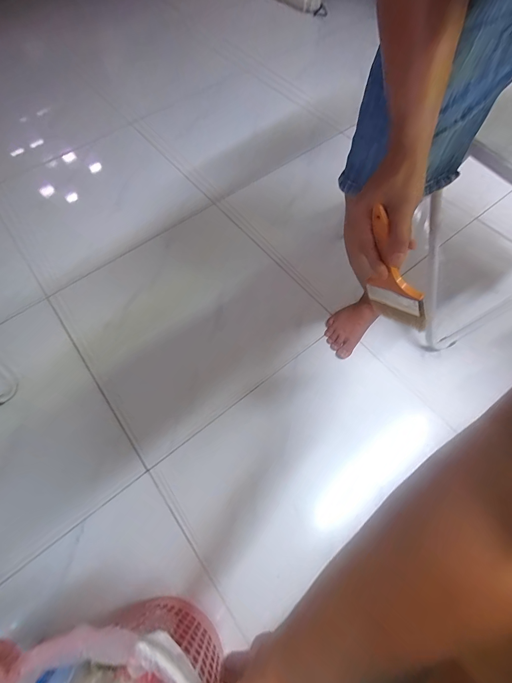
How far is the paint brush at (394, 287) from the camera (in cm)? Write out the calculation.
Opposite edges: (371, 213), (423, 329)
Real size across the view ≈ 16.6 cm
Size in the image = sqrt((423 - 371)^2 + (329 - 213)^2) = 127 px
Focal length ≈ 310 px
Distance from the camera = focal length * real size / size in the image = 310 * 16.6 / 127 = 40.5 cm
